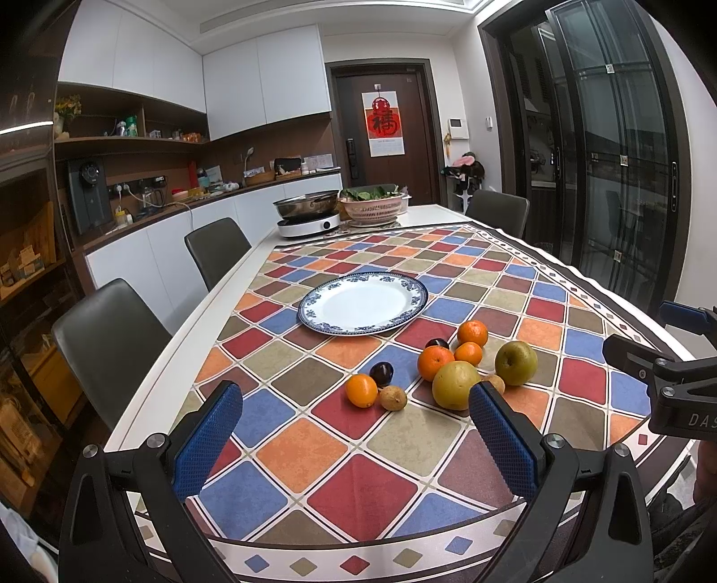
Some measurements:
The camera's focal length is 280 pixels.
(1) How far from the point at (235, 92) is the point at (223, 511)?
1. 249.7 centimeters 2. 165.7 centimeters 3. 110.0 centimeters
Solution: 1
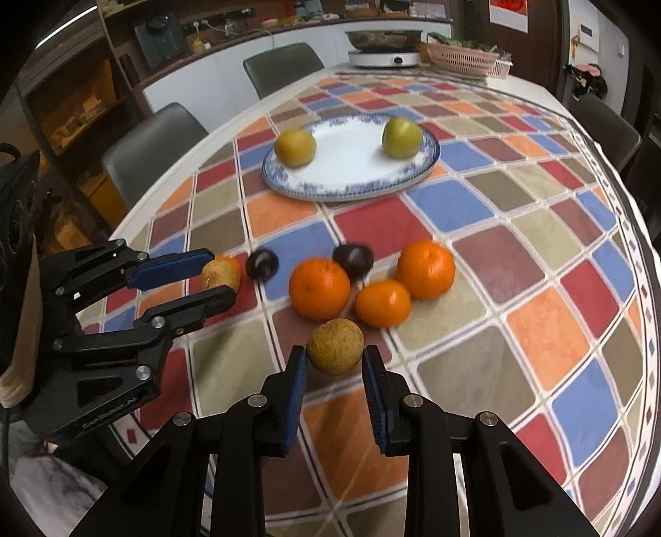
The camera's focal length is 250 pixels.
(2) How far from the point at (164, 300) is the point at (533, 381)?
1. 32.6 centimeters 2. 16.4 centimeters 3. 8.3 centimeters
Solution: 1
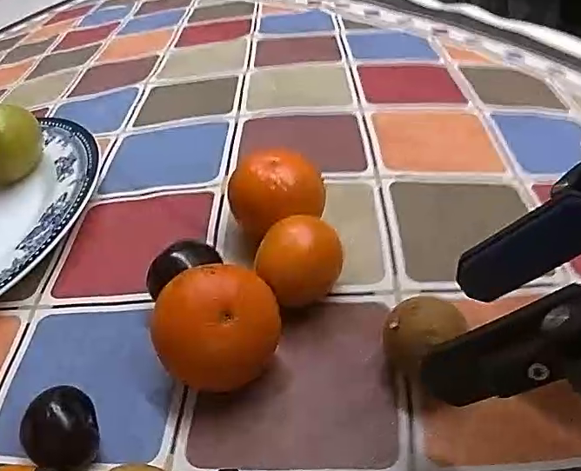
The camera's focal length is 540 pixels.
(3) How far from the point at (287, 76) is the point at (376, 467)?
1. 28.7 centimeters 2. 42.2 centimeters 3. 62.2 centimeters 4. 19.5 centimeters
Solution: 1
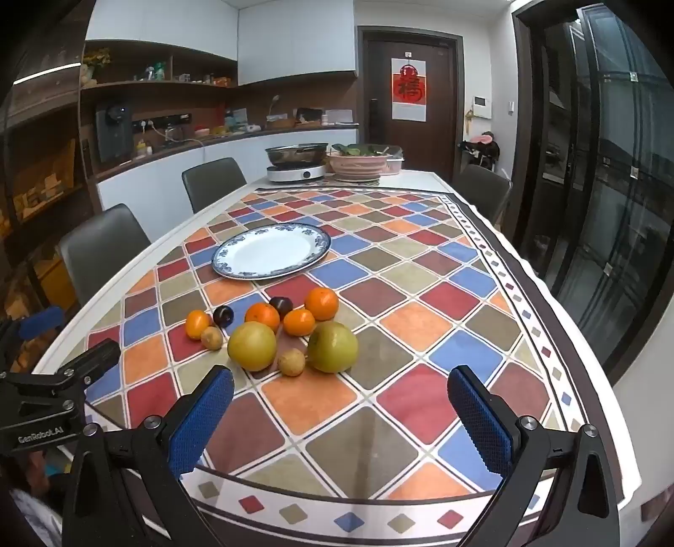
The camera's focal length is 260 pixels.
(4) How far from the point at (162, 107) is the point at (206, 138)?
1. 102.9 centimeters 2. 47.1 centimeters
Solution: 2
